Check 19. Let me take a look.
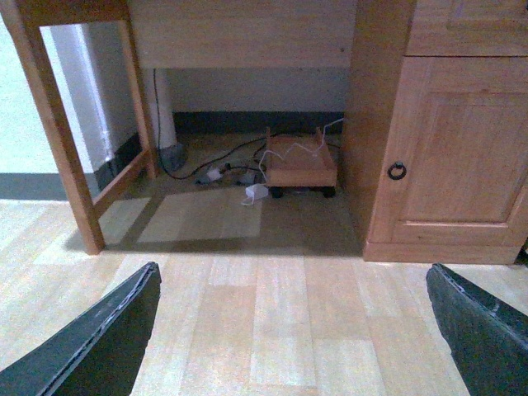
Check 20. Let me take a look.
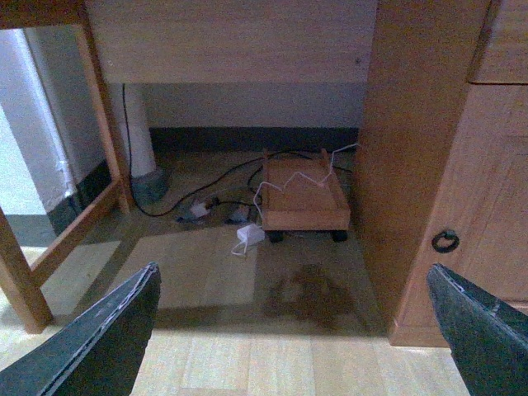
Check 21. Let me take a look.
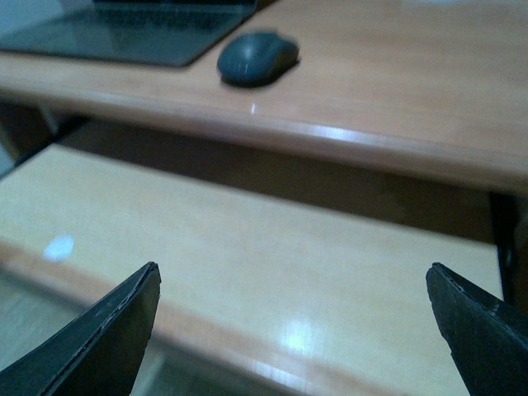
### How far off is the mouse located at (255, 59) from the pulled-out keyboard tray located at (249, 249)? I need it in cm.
From the pulled-out keyboard tray located at (249, 249) to the mouse located at (255, 59) it is 17.3 centimetres.

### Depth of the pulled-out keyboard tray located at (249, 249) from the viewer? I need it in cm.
The distance between the camera and the pulled-out keyboard tray located at (249, 249) comes out to 26.7 centimetres.

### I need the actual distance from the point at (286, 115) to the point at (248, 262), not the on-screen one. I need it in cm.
The straight-line distance between the point at (286, 115) and the point at (248, 262) is 12.1 centimetres.

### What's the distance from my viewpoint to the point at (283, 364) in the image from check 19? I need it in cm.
The range from the camera to the point at (283, 364) in the image from check 19 is 65.0 centimetres.

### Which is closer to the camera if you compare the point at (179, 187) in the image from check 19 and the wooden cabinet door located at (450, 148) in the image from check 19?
Of the wooden cabinet door located at (450, 148) in the image from check 19 and the point at (179, 187) in the image from check 19, the one nearer the lens is the wooden cabinet door located at (450, 148) in the image from check 19.

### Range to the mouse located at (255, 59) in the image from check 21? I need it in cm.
The mouse located at (255, 59) in the image from check 21 lies at roughly 30.1 centimetres from the camera.

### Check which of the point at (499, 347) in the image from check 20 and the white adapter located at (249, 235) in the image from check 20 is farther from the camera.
Depth comparison of the point at (499, 347) in the image from check 20 and the white adapter located at (249, 235) in the image from check 20: the farther is the white adapter located at (249, 235) in the image from check 20.

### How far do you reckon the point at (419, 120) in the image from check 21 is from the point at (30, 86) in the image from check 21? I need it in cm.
As the crow flies, the point at (419, 120) in the image from check 21 to the point at (30, 86) in the image from check 21 is 37.1 centimetres.

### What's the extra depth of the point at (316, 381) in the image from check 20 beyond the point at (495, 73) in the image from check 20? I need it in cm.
Compared with the point at (495, 73) in the image from check 20, the point at (316, 381) in the image from check 20 is farther from the lens by 22.2 centimetres.

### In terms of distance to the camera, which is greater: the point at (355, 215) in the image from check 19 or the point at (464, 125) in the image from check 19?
Comparing the point at (355, 215) in the image from check 19 with the point at (464, 125) in the image from check 19, the object at greater depth is the point at (355, 215) in the image from check 19.

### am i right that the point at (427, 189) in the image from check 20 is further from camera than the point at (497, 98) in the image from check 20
Yes.

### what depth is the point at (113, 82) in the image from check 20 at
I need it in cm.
The distance from the camera to the point at (113, 82) in the image from check 20 is 91.0 centimetres.

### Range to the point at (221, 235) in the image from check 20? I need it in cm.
The point at (221, 235) in the image from check 20 lies at roughly 100.2 centimetres from the camera.

